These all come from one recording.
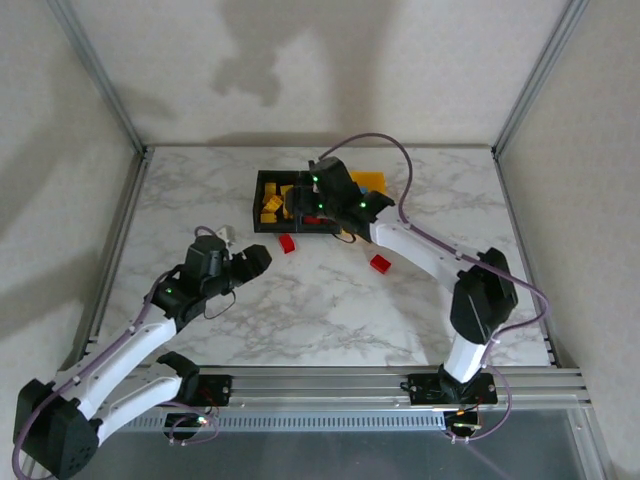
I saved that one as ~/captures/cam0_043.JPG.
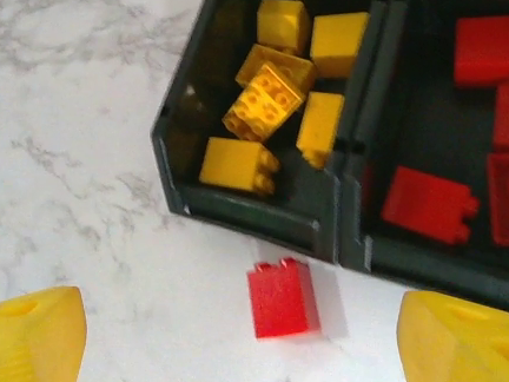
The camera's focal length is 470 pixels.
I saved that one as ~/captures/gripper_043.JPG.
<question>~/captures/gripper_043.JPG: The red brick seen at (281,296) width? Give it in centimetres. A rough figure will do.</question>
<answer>4</answer>
